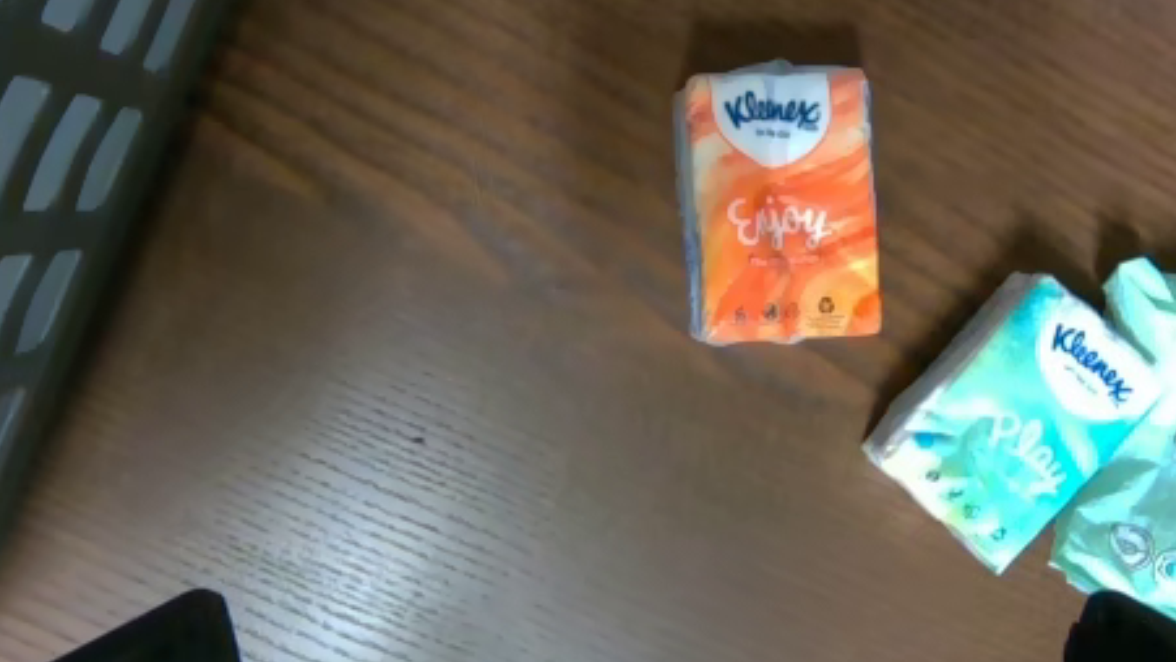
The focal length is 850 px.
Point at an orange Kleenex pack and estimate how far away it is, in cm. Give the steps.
Location: (775, 118)
Edge pixels: (770, 63), (784, 339)
Apparent size = sqrt((784 - 770)**2 + (339 - 63)**2) = 276 px
Actual size ~ 7.5 cm
Depth = focal length * actual size / apparent size = 850 * 7.5 / 276 = 23.1 cm
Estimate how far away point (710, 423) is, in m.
0.265
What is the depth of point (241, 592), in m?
0.258
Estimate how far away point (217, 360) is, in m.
0.251
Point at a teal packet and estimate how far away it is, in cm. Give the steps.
Location: (1036, 392)
Edge pixels: (926, 510), (1102, 321)
Apparent size = sqrt((1102 - 926)**2 + (510 - 321)**2) = 258 px
Actual size ~ 7.3 cm
Depth = focal length * actual size / apparent size = 850 * 7.3 / 258 = 24.1 cm
